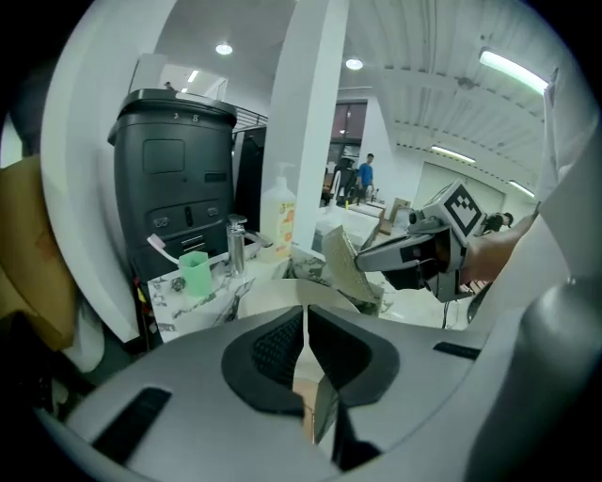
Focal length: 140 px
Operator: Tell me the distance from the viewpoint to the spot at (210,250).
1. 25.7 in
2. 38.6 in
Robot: 1
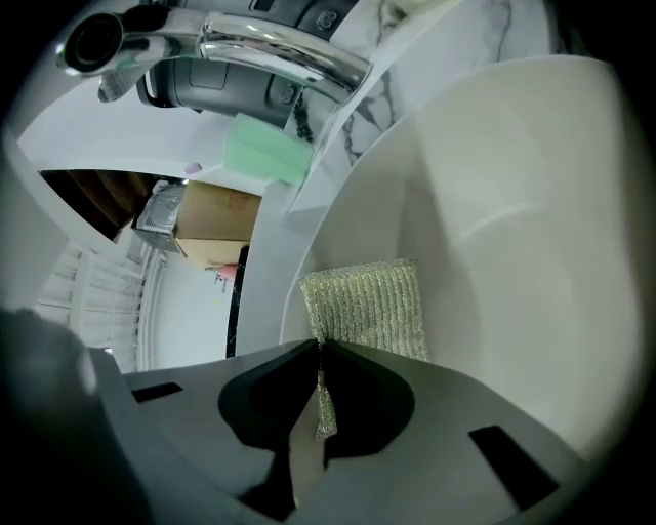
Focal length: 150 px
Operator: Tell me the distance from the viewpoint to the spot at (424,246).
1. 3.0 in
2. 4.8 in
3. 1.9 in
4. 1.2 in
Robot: 2
